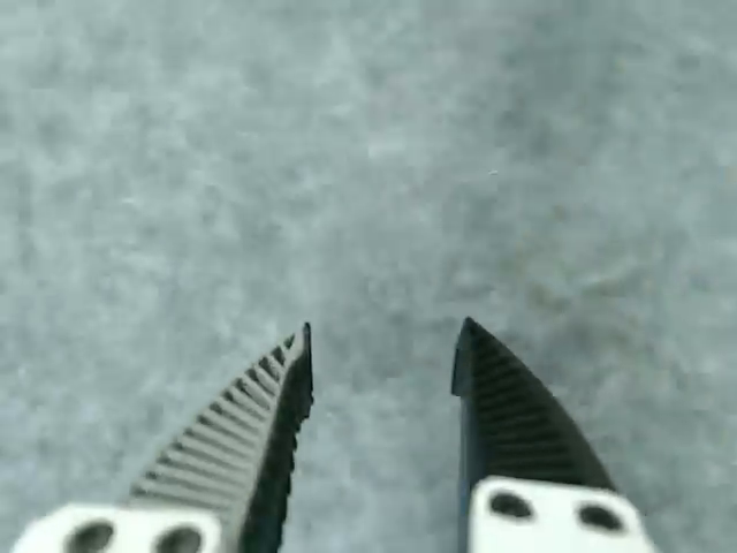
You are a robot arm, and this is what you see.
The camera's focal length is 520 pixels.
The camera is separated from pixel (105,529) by 7.0 centimeters.
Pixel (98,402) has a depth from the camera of 14.5 centimeters.
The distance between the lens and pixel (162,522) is 6.9 centimeters.
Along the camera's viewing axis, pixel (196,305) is 14.7 centimeters out.
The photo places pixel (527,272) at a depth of 15.1 centimeters.
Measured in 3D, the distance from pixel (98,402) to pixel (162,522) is 8.9 centimeters.
